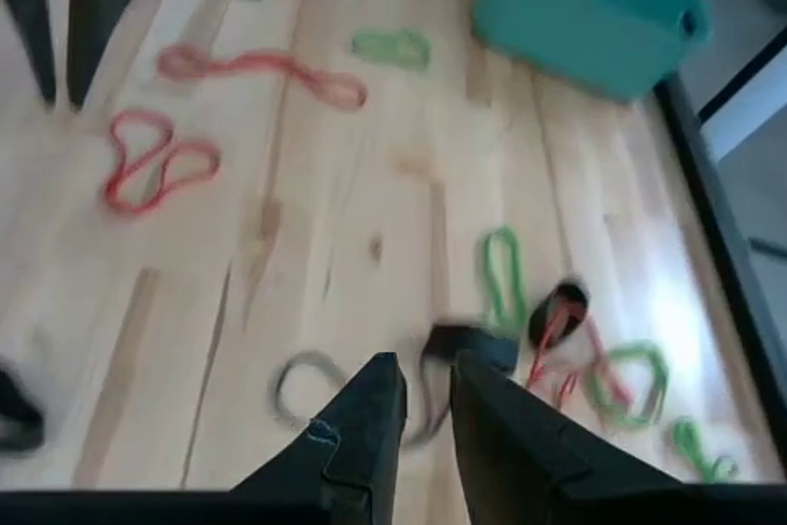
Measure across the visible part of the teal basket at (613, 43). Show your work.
Actual size ~ 15.4 cm
Edge pixels: (501, 49), (692, 49)
Size in pixels = 692 - 501 = 191 px
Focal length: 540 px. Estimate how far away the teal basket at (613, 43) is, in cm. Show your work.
Depth = focal length * actual size / size in pixels = 540 * 15.4 / 191 = 43.5 cm
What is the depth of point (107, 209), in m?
0.289
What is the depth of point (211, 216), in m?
0.307
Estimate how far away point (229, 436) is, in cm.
25.0
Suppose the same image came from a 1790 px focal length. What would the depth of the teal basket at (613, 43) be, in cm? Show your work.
Depth = focal length * actual size / size in pixels = 1790 * 15.4 / 191 = 144.3 cm
